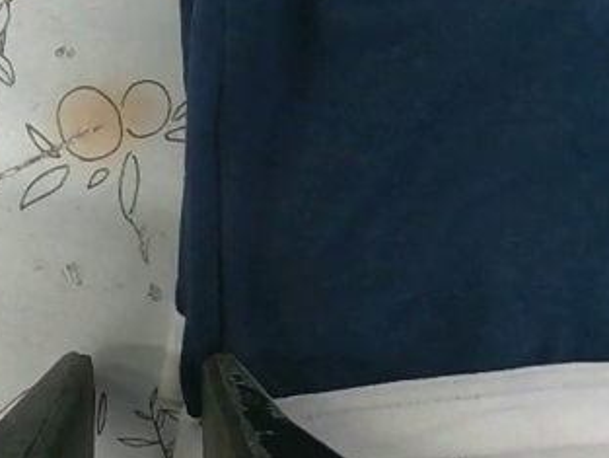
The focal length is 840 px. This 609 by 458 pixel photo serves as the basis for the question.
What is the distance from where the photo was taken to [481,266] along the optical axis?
0.16 metres

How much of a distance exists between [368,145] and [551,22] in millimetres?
38

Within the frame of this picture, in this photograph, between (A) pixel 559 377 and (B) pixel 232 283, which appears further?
(A) pixel 559 377

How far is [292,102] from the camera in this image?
146 mm

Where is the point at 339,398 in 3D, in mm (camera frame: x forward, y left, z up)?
(158, -6, -31)

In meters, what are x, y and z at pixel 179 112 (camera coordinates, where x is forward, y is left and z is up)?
(0.147, 0.022, 0.020)

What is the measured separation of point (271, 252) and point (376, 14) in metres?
0.04

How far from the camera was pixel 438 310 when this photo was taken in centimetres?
16.0

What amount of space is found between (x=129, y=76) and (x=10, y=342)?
0.05m

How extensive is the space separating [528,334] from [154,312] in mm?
70

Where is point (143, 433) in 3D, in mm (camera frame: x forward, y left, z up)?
(153, 30, -38)

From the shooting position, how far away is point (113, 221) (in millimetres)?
146

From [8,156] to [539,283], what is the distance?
0.10 m

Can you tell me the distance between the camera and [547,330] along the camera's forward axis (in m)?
0.17

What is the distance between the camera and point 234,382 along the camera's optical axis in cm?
12.5

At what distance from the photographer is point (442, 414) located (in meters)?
0.16

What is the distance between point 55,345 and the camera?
0.14 m

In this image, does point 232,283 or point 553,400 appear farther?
point 553,400

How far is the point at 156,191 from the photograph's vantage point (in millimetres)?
148
